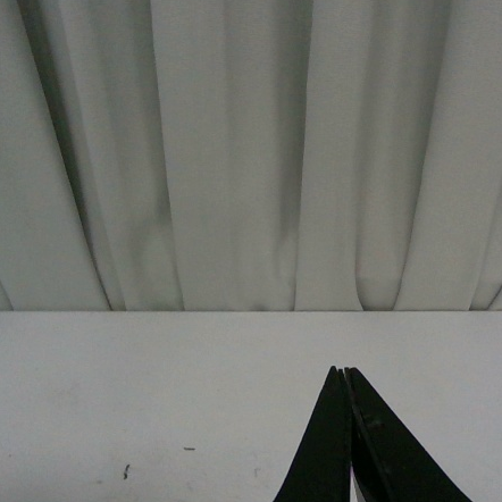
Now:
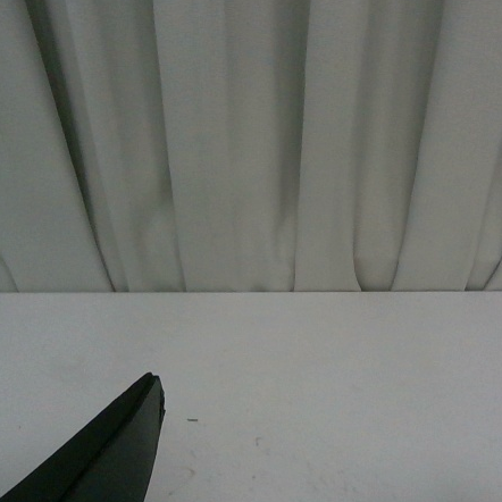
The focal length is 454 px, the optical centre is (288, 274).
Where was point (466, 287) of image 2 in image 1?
[470, 307]
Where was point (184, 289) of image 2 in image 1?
[182, 308]
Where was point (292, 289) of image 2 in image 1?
[293, 308]
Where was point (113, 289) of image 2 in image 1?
[109, 307]
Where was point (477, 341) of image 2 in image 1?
[482, 364]
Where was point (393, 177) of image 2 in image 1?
[396, 196]
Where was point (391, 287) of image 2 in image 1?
[394, 307]
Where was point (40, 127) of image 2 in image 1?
[35, 145]
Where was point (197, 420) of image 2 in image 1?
[194, 449]
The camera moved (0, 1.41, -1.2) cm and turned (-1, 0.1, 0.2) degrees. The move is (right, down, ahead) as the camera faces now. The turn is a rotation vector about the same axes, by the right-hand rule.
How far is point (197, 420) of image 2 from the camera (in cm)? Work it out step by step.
In image 1: (194, 449)
Lens distortion: small
Corrected for the turn = (194, 449) rotated by (1, -0.1, -0.2) degrees = (194, 440)
Shift in y = 440 - 420 = 20 px
Pixels from centre = 440 - 274 = 166 px
Depth = (focal length · move down - pixels from centre · move ahead) / shift = (454 · 1.41 - 166 · (-1.2)) / 20 = (640.14 - (-199.2)) / 20 = 839.34 / 20 = 42.0 cm
